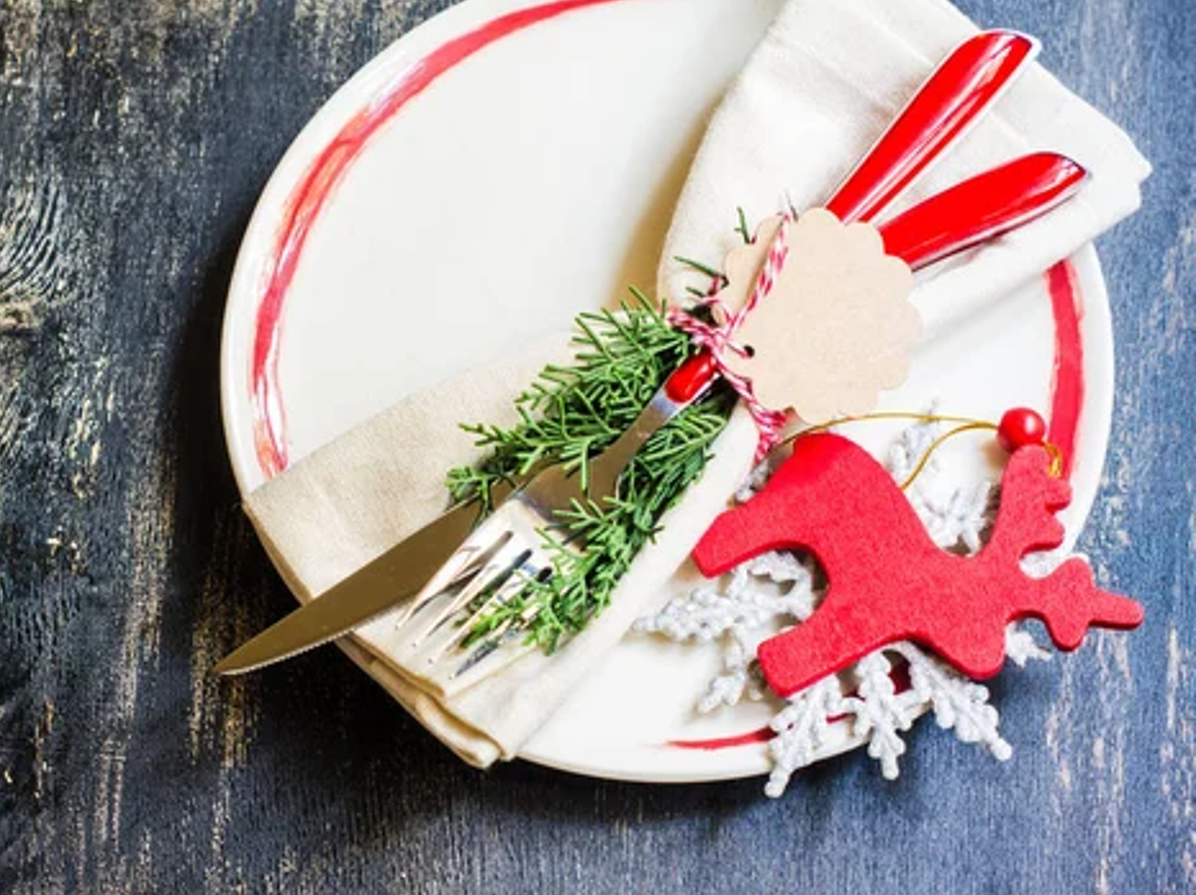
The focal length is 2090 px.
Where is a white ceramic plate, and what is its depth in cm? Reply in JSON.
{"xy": [553, 234], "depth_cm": 53.1}
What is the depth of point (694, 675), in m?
0.513
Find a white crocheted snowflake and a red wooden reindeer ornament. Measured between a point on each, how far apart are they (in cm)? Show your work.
White crocheted snowflake: at (871, 675), depth ≈ 50.3 cm
Red wooden reindeer ornament: at (904, 568), depth ≈ 50.2 cm
Offset in the image plane ≈ 2.7 cm
Depth offset = 50.3 - 50.2 = 0.1 cm
Straight-line distance = √(offset in the image plane² + depth offset²) = √(2.7² + 0.1²) = 2.7 cm
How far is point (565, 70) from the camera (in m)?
0.537
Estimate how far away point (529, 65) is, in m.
0.537
